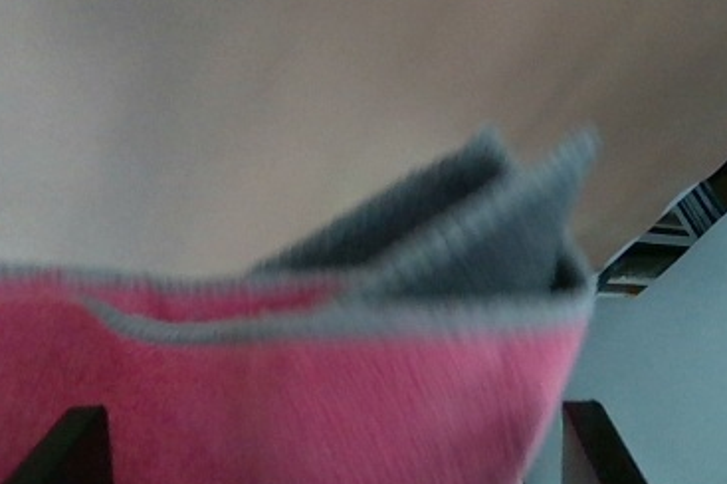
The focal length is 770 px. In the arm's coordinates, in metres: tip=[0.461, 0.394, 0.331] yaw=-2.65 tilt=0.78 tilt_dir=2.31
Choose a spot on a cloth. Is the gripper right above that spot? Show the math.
Cloth: pixel (329, 411)
Going straight down, the gripper lands at: (338, 411)
Gap right in the picture ≈ -0.002 m
Gap up in the picture ≈ 0.013 m
Picture right, in the arm's axes = (cos(yaw), sin(yaw)) = (cos(-2.65), sin(-2.65)) = (-0.882, -0.472)
Picture up, in the arm's axes = (-sin(yaw), cos(yaw)) = (0.472, -0.882)
Move = gap right · picture right + gap up · picture up = -0.002 · (-0.882, -0.472) + 0.013 · (0.472, -0.882) = (0.008, -0.011) m
New position = tip + move = (0.461, 0.394) + (0.008, -0.011) = (0.469, 0.383) m
Distance to move = √(0.008² + (-0.011)²) = 0.014 m
Lined up (within 0.02 m)? 0.014 < 0.02, so yes
